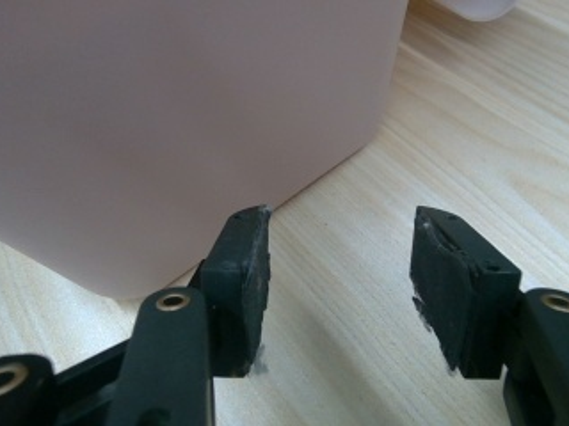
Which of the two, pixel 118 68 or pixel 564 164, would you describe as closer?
pixel 118 68

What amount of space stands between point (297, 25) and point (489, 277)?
80mm

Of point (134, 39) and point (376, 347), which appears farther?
point (376, 347)

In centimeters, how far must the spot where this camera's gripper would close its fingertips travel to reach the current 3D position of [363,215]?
6.0

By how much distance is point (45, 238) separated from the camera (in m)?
0.11

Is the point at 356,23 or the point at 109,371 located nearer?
the point at 109,371

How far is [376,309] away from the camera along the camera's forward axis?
0.15m

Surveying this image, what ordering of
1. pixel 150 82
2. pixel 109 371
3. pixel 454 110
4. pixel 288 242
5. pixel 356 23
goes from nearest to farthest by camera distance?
1. pixel 109 371
2. pixel 150 82
3. pixel 356 23
4. pixel 288 242
5. pixel 454 110

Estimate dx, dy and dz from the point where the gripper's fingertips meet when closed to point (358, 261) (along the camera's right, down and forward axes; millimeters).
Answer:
(15, 12, 46)

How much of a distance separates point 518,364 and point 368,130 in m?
0.13

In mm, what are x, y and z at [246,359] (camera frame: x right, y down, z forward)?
(-8, 30, 78)

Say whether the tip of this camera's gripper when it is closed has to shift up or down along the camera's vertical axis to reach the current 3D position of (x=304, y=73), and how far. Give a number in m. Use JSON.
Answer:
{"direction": "up", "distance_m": 0.052}

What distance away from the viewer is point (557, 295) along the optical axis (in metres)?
0.07

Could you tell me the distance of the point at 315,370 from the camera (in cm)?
13.9

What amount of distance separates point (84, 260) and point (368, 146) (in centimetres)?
13.0

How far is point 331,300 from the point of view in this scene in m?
0.15

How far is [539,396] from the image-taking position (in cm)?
6.3

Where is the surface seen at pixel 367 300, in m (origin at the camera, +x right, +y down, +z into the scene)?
(0.032, 0.034, 0.149)

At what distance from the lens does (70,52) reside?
7.6cm

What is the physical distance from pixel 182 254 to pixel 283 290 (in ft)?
0.14

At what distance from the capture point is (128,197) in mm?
113

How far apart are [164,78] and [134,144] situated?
19 mm

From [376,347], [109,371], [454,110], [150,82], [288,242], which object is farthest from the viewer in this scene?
[454,110]

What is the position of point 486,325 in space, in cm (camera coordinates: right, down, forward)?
(4.0, 2.2, 7.3)

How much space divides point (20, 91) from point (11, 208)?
3.1 centimetres

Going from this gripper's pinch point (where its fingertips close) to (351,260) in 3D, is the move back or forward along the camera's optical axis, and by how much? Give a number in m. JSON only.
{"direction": "forward", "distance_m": 0.047}

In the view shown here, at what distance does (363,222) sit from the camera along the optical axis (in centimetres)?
16.6
